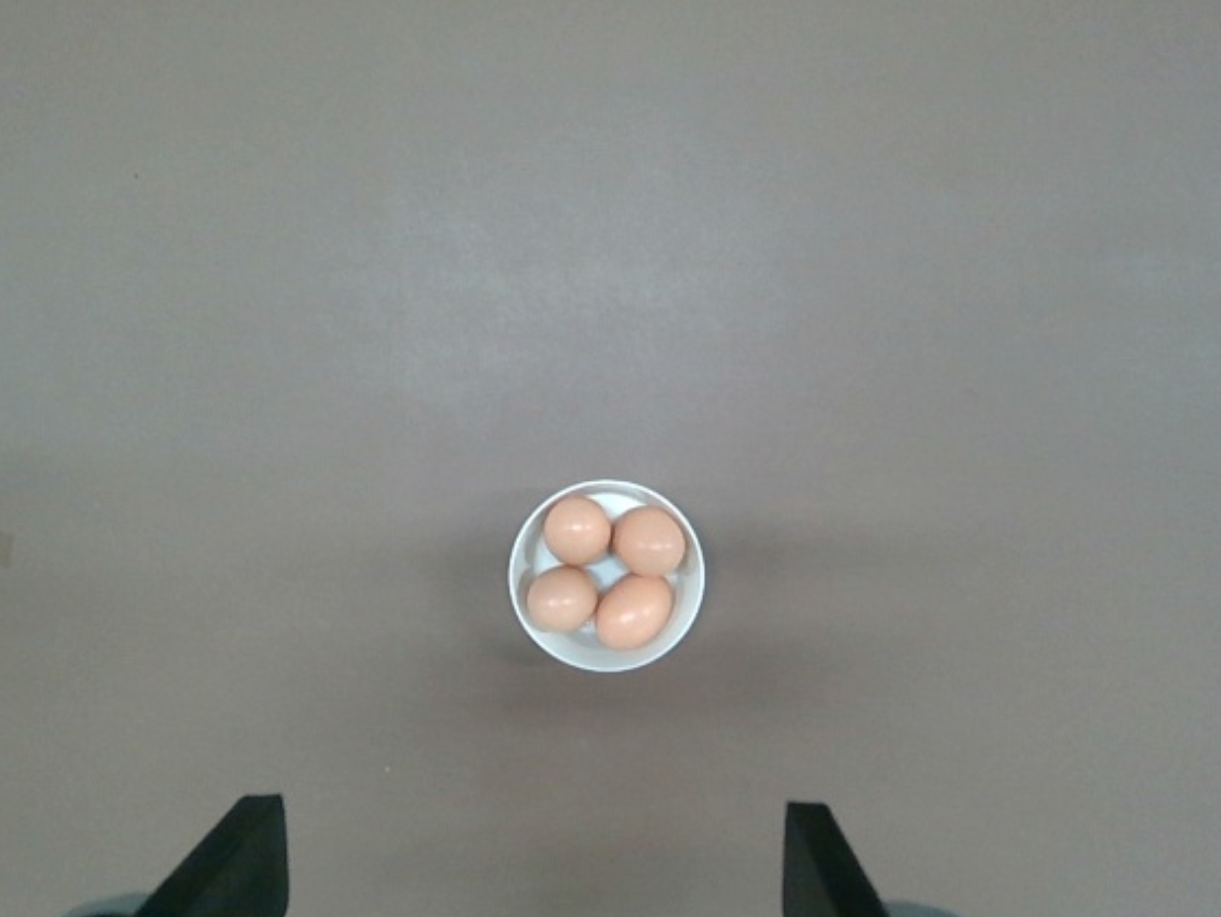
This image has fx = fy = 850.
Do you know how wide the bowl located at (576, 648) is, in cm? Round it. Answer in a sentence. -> Measured across, the bowl located at (576, 648) comes to 12 centimeters.
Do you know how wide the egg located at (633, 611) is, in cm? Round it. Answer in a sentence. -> Measured across, the egg located at (633, 611) comes to 4 centimeters.
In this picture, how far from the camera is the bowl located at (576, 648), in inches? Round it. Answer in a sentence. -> The bowl located at (576, 648) appears at a camera distance of 21 inches.
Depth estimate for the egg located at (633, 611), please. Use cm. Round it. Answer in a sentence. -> Measured from the camera, the egg located at (633, 611) is 52 centimeters away.
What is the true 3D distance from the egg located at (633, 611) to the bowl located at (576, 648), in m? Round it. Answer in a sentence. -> The actual distance between the egg located at (633, 611) and the bowl located at (576, 648) is close to 0.05 meters.
